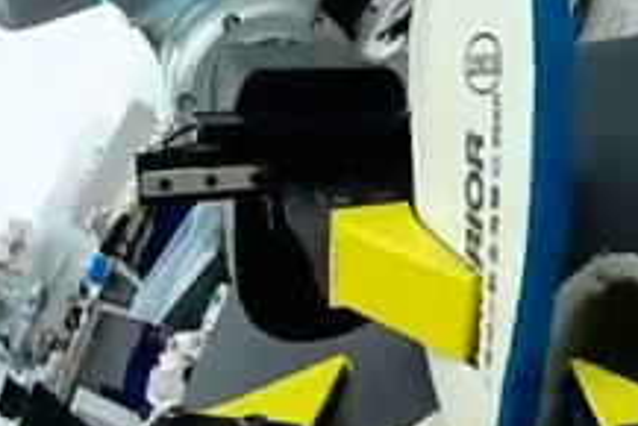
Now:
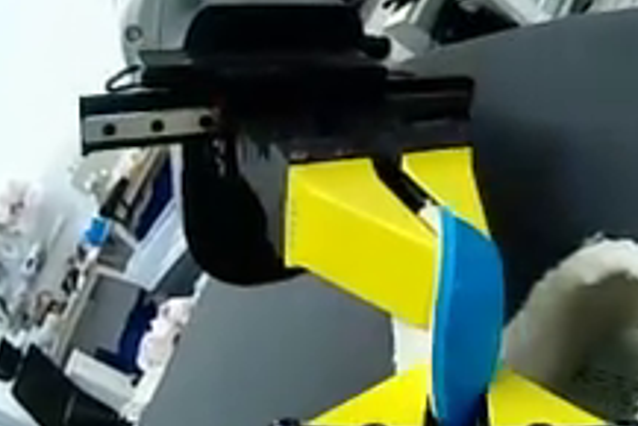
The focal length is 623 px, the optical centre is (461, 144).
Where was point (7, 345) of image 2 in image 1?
[12, 383]
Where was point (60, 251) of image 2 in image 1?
[61, 289]
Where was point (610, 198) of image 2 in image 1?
[617, 216]
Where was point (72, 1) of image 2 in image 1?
[71, 40]
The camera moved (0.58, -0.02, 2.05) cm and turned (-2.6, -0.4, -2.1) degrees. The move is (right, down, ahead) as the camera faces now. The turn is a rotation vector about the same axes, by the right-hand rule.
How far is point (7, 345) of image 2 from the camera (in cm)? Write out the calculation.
Match in image 1: (12, 383)
Lens distortion: too large to triangulate
Depth by eye ≈ 264.6 cm
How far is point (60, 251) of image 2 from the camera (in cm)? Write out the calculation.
Match in image 1: (61, 289)
Lens distortion: too large to triangulate
Depth by eye ≈ 383.6 cm
